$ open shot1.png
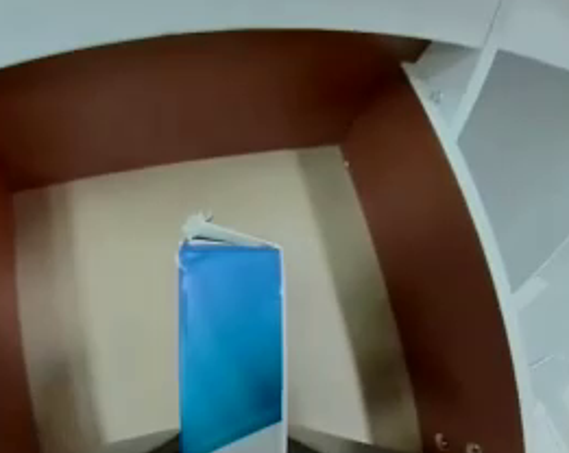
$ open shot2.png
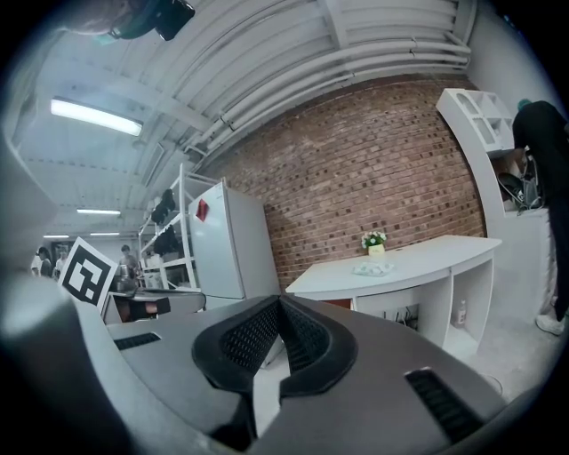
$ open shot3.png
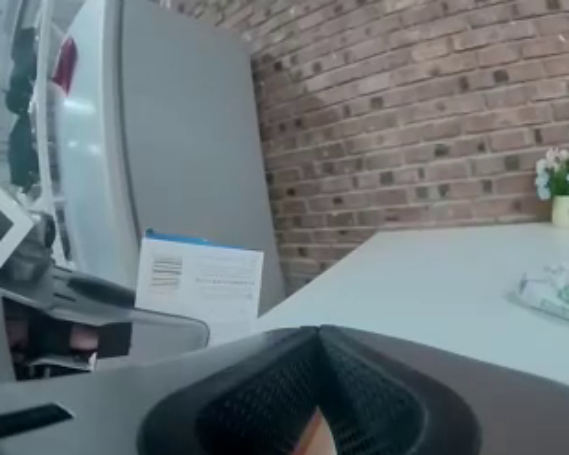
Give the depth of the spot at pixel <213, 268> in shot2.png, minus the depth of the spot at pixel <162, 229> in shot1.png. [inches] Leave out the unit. 27.9
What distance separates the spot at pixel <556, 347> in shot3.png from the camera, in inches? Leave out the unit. 7.8
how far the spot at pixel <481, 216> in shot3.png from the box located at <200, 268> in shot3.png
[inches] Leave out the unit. 30.0
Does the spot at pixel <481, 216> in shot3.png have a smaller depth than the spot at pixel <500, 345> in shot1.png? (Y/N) N
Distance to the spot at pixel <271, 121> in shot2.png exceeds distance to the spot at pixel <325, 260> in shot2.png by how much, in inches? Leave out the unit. 9.6
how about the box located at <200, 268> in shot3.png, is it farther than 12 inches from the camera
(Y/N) N
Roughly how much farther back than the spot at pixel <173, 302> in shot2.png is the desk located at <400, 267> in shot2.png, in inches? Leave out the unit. 15.8
